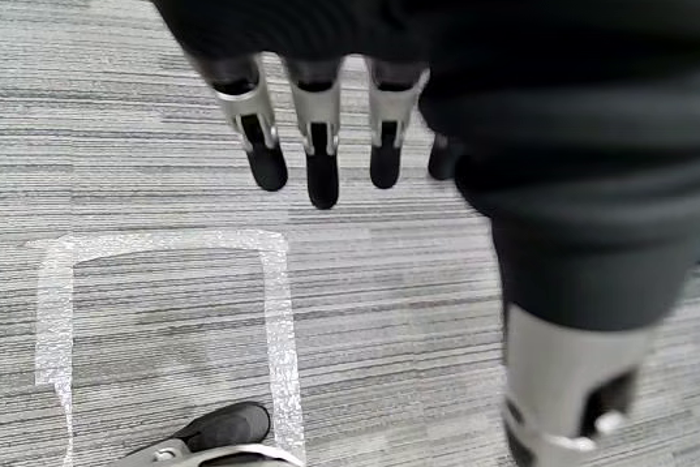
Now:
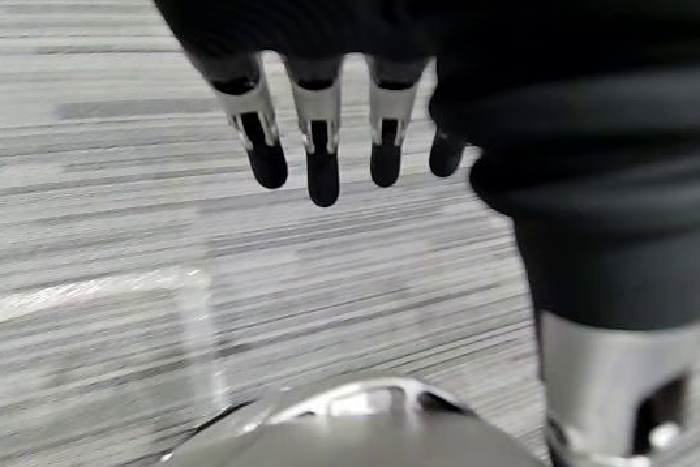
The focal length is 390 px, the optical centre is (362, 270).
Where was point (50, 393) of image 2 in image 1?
[140, 329]
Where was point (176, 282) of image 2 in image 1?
[261, 243]
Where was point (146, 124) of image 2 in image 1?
hidden
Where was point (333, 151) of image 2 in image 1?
on the gripper
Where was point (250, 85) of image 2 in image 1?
on the gripper
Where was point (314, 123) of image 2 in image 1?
on the gripper
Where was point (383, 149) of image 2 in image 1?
on the gripper
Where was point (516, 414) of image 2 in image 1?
hidden
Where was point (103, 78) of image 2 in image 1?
hidden
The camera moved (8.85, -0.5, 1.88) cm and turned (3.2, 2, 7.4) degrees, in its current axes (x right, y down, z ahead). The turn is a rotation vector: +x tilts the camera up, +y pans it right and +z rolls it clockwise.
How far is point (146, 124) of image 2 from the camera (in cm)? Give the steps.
Match in image 1: hidden, so can't triangulate
Depth ~ 61.3 cm
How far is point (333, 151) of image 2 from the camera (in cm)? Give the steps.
Match in image 1: it moves with the camera, so can't triangulate
Depth ~ 15.4 cm
